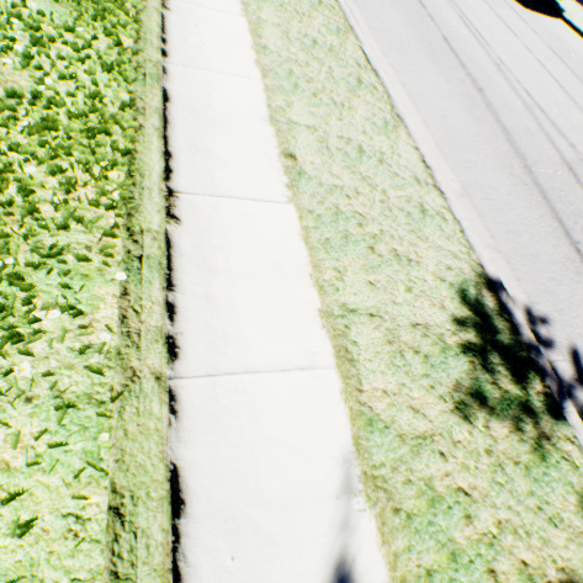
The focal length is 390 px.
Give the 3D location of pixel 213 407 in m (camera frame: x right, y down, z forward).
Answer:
(-0.50, 0.75, 2.49)

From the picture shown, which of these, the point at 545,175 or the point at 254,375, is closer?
the point at 254,375

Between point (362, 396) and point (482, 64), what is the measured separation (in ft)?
27.4

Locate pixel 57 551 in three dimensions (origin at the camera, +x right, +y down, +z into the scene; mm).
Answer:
(-1189, 1325, 1926)

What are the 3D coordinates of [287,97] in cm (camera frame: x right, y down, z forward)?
(-4, -239, 512)

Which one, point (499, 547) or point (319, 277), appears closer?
point (499, 547)

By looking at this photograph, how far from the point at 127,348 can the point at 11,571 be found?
1.29 metres

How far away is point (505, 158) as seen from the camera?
6.05m

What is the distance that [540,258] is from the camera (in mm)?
4703

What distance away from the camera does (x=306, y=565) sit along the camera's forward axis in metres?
2.07

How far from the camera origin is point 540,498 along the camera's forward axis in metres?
2.67

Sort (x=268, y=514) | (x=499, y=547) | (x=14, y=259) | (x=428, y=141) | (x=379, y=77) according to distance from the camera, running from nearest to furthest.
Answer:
(x=268, y=514) → (x=499, y=547) → (x=14, y=259) → (x=428, y=141) → (x=379, y=77)

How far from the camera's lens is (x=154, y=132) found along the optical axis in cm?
400

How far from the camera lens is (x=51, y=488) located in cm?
208

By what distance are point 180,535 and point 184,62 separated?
5042mm

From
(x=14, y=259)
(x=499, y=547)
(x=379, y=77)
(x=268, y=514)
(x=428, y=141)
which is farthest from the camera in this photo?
(x=379, y=77)

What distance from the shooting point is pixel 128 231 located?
3.27 meters

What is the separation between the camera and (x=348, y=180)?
173 inches

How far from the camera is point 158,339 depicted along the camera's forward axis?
105 inches

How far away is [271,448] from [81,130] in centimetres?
338

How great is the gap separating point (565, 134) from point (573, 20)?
9.10 meters

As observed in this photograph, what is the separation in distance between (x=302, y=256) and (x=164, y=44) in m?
3.53

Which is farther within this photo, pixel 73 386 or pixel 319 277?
pixel 319 277
